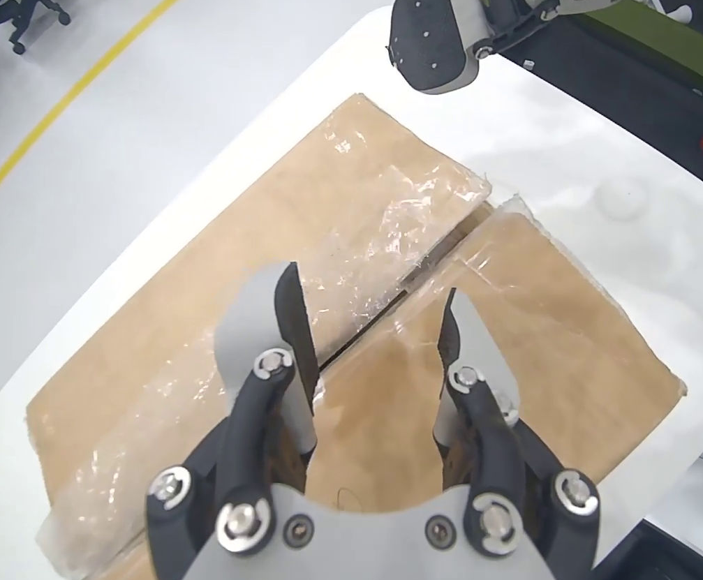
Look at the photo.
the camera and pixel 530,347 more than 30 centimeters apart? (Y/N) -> N
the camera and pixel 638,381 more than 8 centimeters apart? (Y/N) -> Y
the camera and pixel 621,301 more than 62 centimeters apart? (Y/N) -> N
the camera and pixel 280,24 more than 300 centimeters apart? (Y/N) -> N
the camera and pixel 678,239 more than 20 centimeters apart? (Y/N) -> Y
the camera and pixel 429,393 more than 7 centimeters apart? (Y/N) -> Y
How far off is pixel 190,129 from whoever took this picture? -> It's 136.4 centimeters away.
